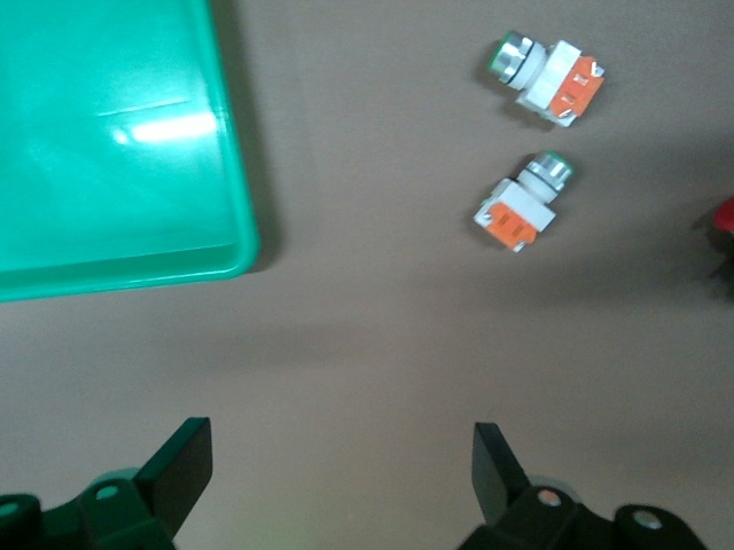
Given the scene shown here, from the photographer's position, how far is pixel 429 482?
0.396 m

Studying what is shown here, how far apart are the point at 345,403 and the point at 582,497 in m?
0.223

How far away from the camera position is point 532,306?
335mm

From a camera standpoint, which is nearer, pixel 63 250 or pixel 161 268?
pixel 161 268

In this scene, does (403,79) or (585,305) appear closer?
(403,79)

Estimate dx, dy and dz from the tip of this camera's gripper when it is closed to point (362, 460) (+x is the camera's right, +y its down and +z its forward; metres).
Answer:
(0.004, 0.098, 0.231)

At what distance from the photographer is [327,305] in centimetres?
35.1

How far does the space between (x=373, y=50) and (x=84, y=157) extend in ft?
0.751

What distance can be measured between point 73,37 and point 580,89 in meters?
0.337

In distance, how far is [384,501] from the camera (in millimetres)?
408

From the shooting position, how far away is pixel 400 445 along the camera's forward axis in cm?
38.6

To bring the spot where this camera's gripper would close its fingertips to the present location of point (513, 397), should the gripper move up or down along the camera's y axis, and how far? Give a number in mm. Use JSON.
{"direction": "down", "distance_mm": 33}

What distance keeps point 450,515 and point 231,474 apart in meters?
0.207

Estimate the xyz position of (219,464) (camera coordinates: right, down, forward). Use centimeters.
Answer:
(-14.1, 17.3, 41.4)

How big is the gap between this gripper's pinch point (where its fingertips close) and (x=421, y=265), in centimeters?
19.0

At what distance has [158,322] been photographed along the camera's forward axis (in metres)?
0.372

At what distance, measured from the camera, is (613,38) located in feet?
0.899

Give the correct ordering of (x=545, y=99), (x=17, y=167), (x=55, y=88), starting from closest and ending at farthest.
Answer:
(x=545, y=99) < (x=55, y=88) < (x=17, y=167)

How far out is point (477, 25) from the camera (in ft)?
0.917

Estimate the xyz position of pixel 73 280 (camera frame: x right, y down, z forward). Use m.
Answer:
(-0.231, 0.000, 0.344)

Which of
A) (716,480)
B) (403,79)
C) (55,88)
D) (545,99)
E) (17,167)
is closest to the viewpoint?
(545,99)

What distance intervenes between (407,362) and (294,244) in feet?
0.428

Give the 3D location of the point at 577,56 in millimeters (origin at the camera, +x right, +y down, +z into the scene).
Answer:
(119, -129, 254)

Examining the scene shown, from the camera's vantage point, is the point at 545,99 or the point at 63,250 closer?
the point at 545,99

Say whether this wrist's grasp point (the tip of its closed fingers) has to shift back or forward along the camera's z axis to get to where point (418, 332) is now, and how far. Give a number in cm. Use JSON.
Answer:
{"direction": "forward", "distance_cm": 18.6}

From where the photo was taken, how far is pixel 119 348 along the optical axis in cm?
38.4

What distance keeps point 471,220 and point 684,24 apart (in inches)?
6.71
